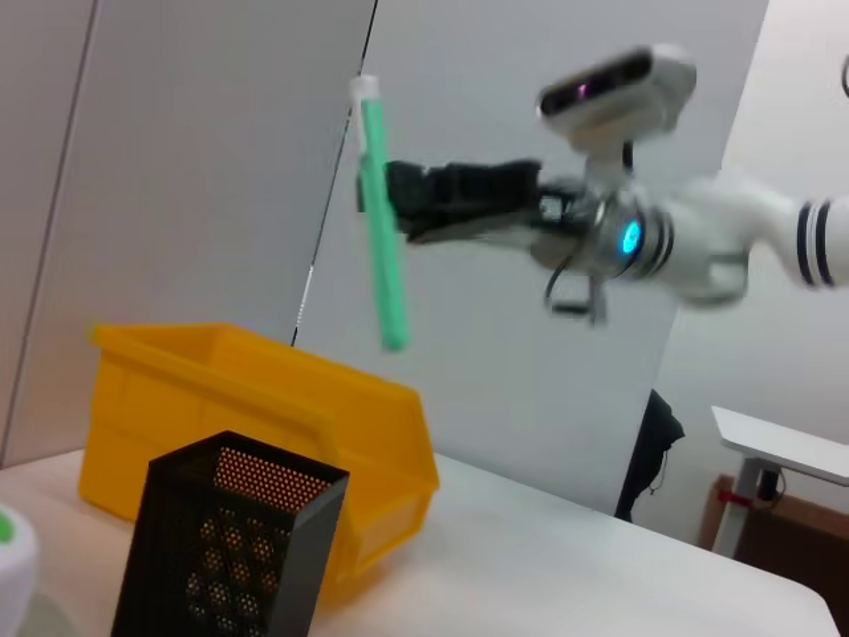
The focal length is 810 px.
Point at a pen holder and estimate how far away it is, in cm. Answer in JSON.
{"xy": [226, 544], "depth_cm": 34.6}
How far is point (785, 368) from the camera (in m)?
2.49
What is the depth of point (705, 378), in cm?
255.9
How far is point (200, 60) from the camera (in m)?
0.65
